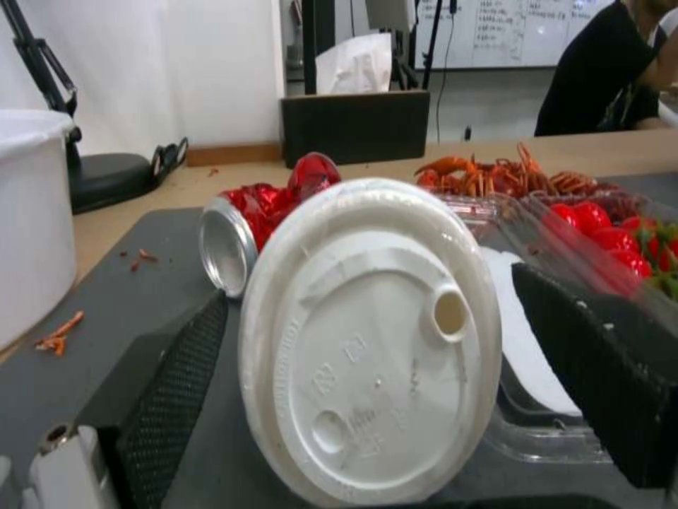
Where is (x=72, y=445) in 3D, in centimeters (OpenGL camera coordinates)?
(-4.8, -2.5, -6.2)

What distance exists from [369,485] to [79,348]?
0.634 ft

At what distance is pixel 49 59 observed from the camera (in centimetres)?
42.6

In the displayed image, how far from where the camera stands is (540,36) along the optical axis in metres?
2.42

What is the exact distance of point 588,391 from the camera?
85mm

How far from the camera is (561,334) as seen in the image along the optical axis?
0.310ft

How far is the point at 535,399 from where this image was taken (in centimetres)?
14.8

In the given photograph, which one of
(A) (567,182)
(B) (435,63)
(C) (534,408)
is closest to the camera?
(C) (534,408)

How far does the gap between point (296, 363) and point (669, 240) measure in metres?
0.26

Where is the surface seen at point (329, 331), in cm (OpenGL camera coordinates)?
(-0.2, -1.6, -10.3)

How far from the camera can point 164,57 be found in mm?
548

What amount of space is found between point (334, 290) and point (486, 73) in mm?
2950

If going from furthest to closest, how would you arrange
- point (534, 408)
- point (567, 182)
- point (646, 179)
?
point (646, 179) > point (567, 182) > point (534, 408)

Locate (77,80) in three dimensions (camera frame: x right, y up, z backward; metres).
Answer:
(-0.416, 0.217, -0.549)

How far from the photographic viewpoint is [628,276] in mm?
190

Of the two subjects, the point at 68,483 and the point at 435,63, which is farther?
the point at 435,63

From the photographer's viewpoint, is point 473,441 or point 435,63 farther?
point 435,63

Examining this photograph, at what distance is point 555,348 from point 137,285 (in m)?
0.27

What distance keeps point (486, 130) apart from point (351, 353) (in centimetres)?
301.9

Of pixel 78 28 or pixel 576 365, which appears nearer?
pixel 576 365

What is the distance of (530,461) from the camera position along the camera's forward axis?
0.14 meters

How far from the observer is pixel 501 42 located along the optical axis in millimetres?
2387

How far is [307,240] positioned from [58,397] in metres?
0.17
